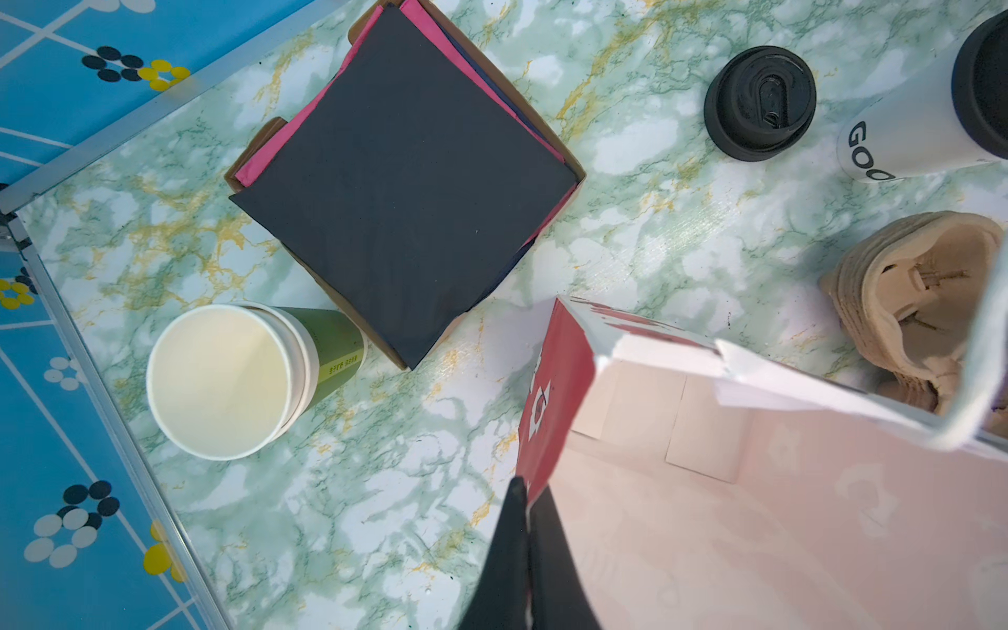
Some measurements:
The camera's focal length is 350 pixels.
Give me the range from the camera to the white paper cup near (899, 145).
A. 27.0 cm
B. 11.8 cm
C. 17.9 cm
A
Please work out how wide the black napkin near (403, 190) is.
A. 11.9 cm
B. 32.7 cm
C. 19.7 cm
C
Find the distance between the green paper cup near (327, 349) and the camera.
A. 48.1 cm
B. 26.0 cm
B
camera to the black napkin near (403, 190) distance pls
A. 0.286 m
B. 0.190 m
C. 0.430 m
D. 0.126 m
A
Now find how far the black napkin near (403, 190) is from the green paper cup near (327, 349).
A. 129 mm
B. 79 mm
A
